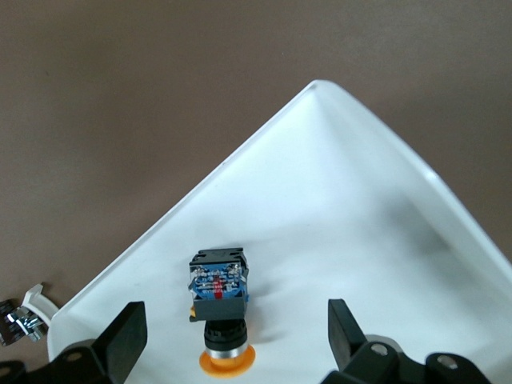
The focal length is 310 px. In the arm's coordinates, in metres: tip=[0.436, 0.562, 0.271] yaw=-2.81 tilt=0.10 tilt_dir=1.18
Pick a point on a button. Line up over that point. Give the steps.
Button: pixel (218, 307)
Spot straight below the gripper: (245, 268)
Error right in the picture ≈ -0.018 m
Error up in the picture ≈ -0.025 m
Picture right, in the arm's axes = (cos(yaw), sin(yaw)) = (cos(-2.81), sin(-2.81)) = (-0.946, -0.326)
Picture up, in the arm's axes = (-sin(yaw), cos(yaw)) = (0.326, -0.946)
Move = error right × picture right + error up × picture up = -0.018 × (-0.946, -0.326) + (-0.025) × (0.326, -0.946) = (0.009, 0.030) m
Target = tip + move = (0.436, 0.562) + (0.009, 0.030) = (0.445, 0.592) m
Distance to move = √(0.009² + 0.030²) = 0.031 m
Lined up already (within 0.02 m)? 0.031 ≥ 0.02, so no
